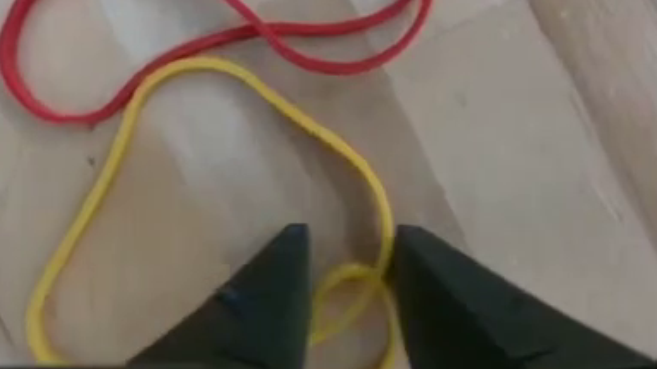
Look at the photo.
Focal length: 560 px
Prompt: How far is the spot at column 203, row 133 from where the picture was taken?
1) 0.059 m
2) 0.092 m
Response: 2) 0.092 m

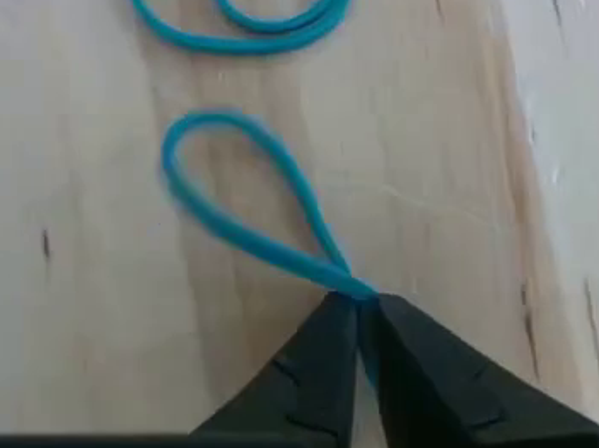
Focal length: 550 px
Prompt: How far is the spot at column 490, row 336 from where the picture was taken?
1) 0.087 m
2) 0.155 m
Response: 1) 0.087 m

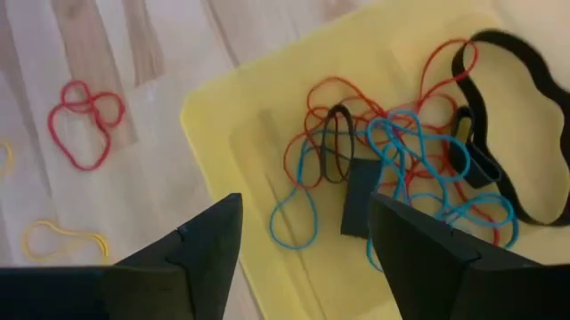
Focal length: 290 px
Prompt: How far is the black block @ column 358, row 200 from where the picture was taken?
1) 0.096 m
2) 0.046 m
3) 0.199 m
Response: 3) 0.199 m

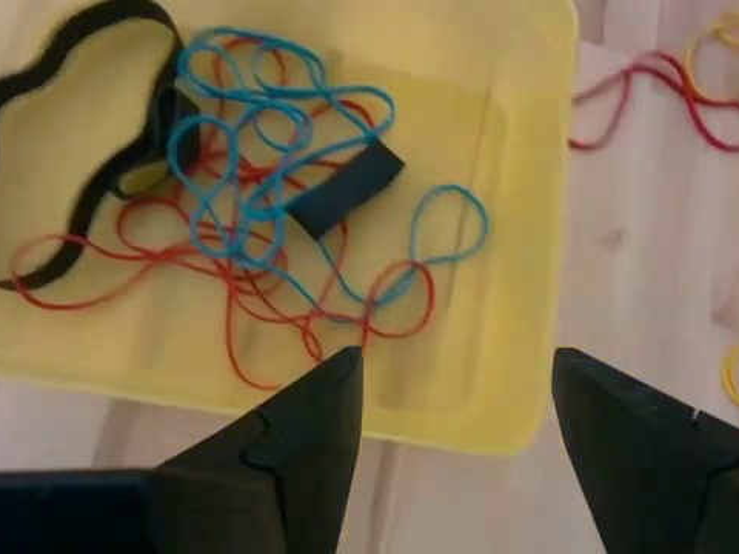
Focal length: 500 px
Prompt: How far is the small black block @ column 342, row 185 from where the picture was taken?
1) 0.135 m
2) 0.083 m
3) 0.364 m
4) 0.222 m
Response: 4) 0.222 m

